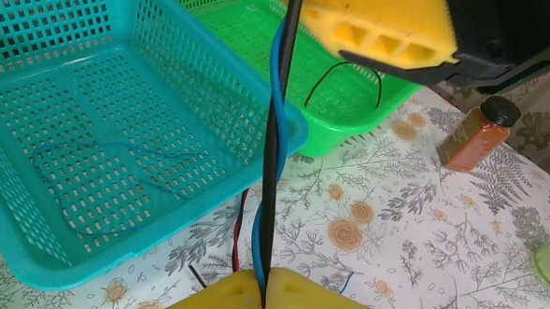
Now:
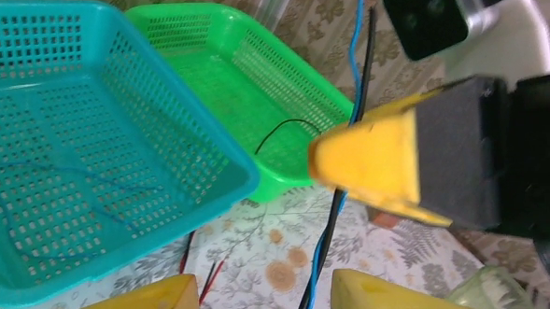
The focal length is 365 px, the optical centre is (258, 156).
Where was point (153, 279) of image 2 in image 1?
[208, 248]
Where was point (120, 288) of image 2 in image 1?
[175, 259]
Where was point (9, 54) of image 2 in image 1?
[40, 35]
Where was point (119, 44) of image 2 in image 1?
[144, 6]
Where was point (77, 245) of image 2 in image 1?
[128, 219]
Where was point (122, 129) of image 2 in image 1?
[161, 96]
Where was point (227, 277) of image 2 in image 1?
[285, 240]
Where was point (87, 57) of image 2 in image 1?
[116, 26]
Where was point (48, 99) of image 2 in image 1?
[84, 76]
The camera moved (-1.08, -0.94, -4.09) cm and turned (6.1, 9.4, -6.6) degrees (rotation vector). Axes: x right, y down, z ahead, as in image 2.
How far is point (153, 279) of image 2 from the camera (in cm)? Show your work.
Same point in image 1: (208, 248)
Lens distortion: small
Without the rotation = (208, 248) rotated by (-6.1, -9.4, 6.6) degrees = (129, 285)
Parallax in x = 129 - 153 = -24 px
Pixels from centre = 129 - 258 = -129 px
Depth = (focal length × move right - pixels from centre × move ahead) / parallax = (365 × (-1.08) - (-129) × (-4.09)) / (-24) = (-394.2 - 527.61) / (-24) = -921.81 / (-24) = 38.4 cm
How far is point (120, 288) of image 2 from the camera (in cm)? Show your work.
Same point in image 1: (175, 259)
Lens distortion: small
Without the rotation = (175, 259) rotated by (-6.1, -9.4, 6.6) degrees = (90, 295)
Parallax in x = 90 - 120 = -30 px
Pixels from centre = 90 - 258 = -168 px
Depth = (focal length × move right - pixels from centre × move ahead) / parallax = (365 × (-1.08) - (-168) × (-4.09)) / (-30) = (-394.2 - 687.12) / (-30) = -1081.32 / (-30) = 36.0 cm
